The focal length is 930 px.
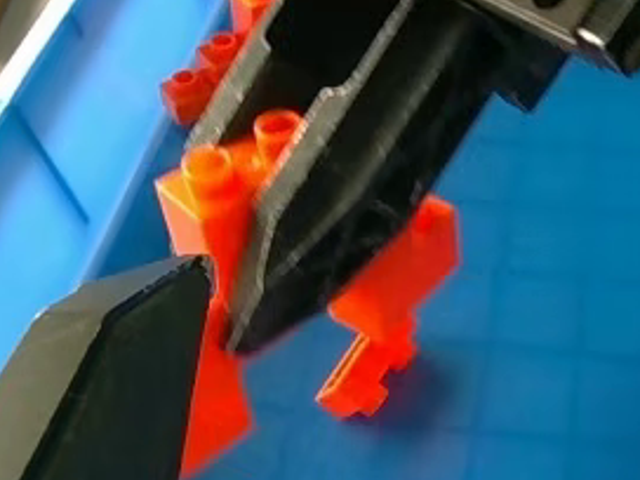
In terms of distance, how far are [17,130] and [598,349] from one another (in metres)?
0.167

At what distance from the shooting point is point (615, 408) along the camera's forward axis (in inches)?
9.08

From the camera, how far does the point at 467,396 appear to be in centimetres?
24.2

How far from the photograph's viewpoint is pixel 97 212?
29.8 cm

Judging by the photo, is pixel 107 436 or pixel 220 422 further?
pixel 220 422

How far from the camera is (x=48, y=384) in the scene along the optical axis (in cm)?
7.2

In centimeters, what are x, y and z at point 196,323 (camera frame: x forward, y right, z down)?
(9.9, -1.2, 0.9)

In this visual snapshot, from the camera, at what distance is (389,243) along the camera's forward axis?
172mm

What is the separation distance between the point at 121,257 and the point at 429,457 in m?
0.117

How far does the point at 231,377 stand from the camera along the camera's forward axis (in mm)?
176

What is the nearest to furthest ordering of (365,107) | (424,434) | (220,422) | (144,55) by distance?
(365,107), (220,422), (424,434), (144,55)

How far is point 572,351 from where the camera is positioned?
243 millimetres

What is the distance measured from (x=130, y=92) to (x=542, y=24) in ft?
0.659

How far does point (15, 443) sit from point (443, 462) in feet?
0.583

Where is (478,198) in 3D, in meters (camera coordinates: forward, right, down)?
(0.283, 0.049, -0.013)

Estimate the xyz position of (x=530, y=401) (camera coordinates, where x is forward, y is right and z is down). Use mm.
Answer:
(237, 55, 42)

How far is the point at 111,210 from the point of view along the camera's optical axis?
304 mm

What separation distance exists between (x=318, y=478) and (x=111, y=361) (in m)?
0.169

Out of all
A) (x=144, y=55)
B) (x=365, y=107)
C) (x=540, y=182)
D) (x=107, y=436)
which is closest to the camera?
(x=107, y=436)

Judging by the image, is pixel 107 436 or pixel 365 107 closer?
pixel 107 436

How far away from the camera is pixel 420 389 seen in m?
0.247

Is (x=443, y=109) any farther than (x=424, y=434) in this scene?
No
